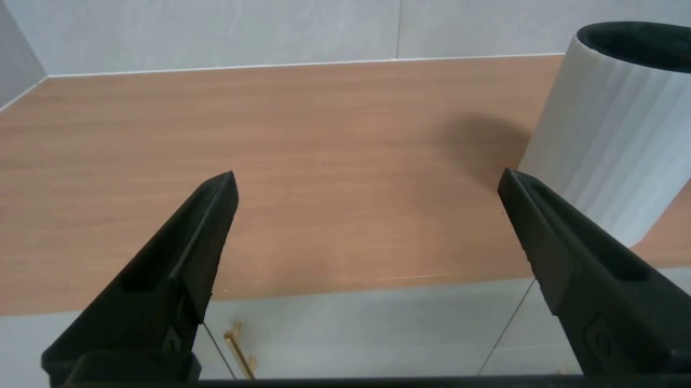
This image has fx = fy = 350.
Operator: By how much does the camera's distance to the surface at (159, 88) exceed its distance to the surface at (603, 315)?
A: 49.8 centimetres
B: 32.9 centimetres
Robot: A
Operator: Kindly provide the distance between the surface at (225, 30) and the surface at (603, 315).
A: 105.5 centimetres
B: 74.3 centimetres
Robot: B
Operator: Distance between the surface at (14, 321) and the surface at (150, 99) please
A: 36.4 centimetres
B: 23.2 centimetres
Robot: A
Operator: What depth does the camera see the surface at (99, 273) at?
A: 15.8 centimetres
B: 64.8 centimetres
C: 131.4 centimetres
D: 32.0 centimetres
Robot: D
